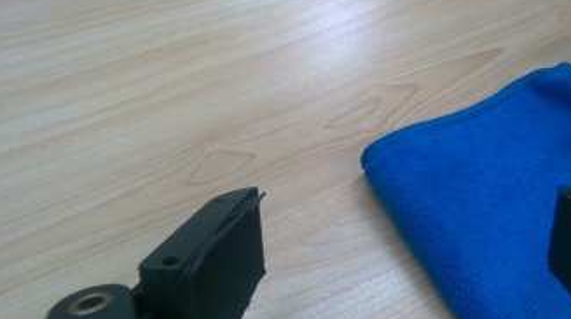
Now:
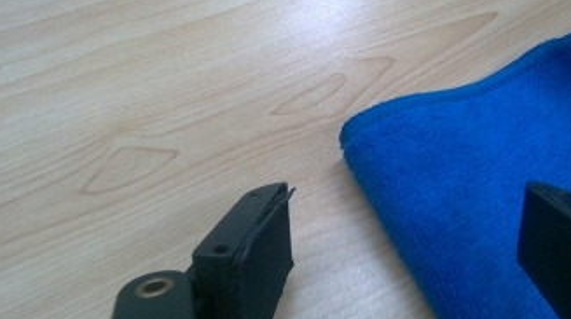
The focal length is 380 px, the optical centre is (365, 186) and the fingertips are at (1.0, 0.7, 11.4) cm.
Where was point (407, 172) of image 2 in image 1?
[414, 185]
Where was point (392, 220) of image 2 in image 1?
[403, 222]
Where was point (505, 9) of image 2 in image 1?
[509, 46]
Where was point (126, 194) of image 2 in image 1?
[219, 186]
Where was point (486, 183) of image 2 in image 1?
[475, 192]
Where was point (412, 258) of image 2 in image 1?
[421, 251]
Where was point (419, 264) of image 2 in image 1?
[426, 254]
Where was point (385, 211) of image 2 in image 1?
[398, 216]
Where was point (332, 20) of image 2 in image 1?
[369, 53]
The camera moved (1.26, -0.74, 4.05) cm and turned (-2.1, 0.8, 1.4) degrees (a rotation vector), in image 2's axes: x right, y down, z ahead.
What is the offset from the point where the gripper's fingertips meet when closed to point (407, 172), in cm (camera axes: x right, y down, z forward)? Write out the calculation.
Same point in image 1: (414, 185)
Lens distortion: small
Without the rotation = (414, 185) rotated by (2.1, -0.8, -1.4) degrees = (408, 170)
Shift in y = 170 − 172 = -2 px, too small to triangulate
Depth ≈ 12.4 cm
Right of the camera = (x − centre x) × depth / focal length = (407 − 365) × 12.4 / 380 = 1.4 cm
Down from the camera = (y − centre y) × depth / focal length = (172 − 186) × 12.4 / 380 = -0.5 cm
From the fingertips = (right, down, depth) − fingertips = (1.4, -0.5, 12.4) − (1.0, 0.7, 11.4) = (0.4, -1.2, 1.0) cm
Is that point where the fingertips would close? maybe
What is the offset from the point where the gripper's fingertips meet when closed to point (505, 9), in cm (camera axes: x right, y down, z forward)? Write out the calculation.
Same point in image 1: (509, 46)
Lens distortion: small
Without the rotation = (509, 46) rotated by (2.1, -0.8, -1.4) degrees = (501, 27)
Shift in y = 27 − 9 = 18 px
Pixels from centre = 27 − 186 = -159 px
Depth = (focal length × move down − pixels from centre × move ahead) / shift = (380 × (-0.74) − (-159) × 4.05) / 18 = (-281.2 − (-643.95)) / 18 = 362.75 / 18 = 20.2 cm
Right of the camera = (x − centre x) × depth / focal length = (505 − 365) × 20.2 / 380 = 7.4 cm
Down from the camera = (y − centre y) × depth / focal length = (9 − 186) × 20.2 / 380 = -9.4 cm
From the fingertips = (right, down, depth) − fingertips = (7.4, -9.4, 20.2) − (1.0, 0.7, 11.4) = (6.4, -10.1, 8.8) cm
Is that point where the fingertips would close? no
